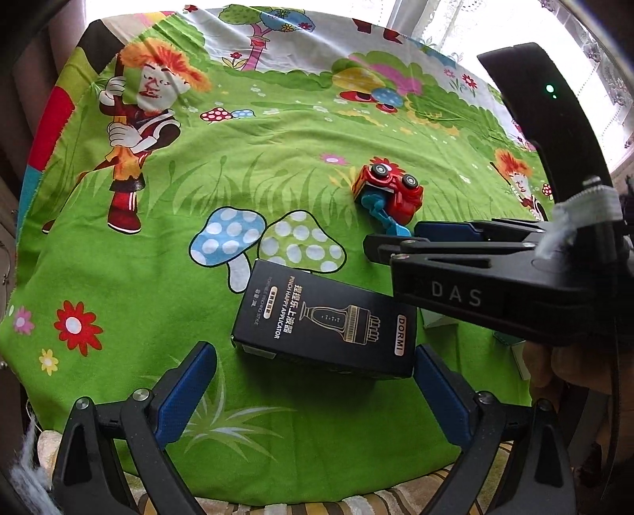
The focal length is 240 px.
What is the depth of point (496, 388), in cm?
14.1
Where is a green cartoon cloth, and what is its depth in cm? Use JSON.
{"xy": [234, 126], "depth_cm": 20.5}
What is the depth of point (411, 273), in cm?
8.5
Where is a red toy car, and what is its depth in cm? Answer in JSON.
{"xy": [384, 174], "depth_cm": 16.2}
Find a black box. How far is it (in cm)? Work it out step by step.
Pixel: (293, 313)
Opposite edges: (318, 364), (341, 282)
Apparent size = √((341 − 318)² + (364 − 282)²) = 85 px
Actual size ≈ 3.8 cm
Depth = focal length × actual size / apparent size = 240 × 3.8 / 85 = 10.7 cm
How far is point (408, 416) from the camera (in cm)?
12.4
